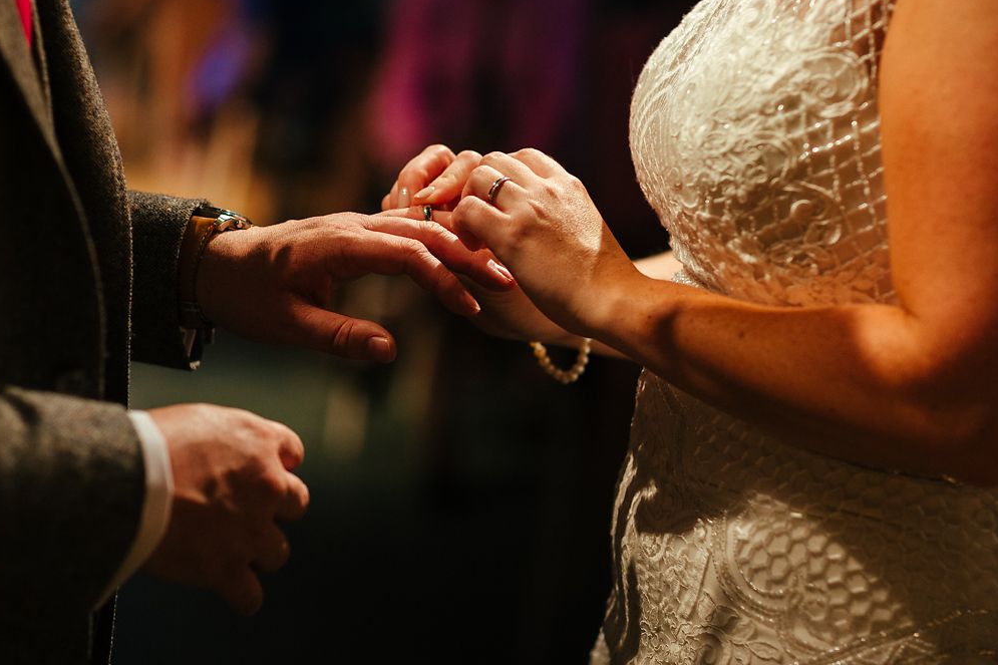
The range from the camera to the wristwatch is 114.8 cm.
Taking depth into account, the white shirt cuff at (x=151, y=495) and the wristwatch at (x=193, y=258) are 31.1 cm apart.
The camera sees the white shirt cuff at a depth of 86.4 cm.
The camera sees pixel (x=121, y=486) at a depth of 85.5 cm.
The Euclidean distance from pixel (x=935, y=22) to pixel (x=851, y=235) measures 13.7 cm.
The segment joining pixel (x=957, y=150) and pixel (x=121, y=486) has a length of 47.1 cm.
The depth of pixel (x=935, y=22) is 88.9 cm.
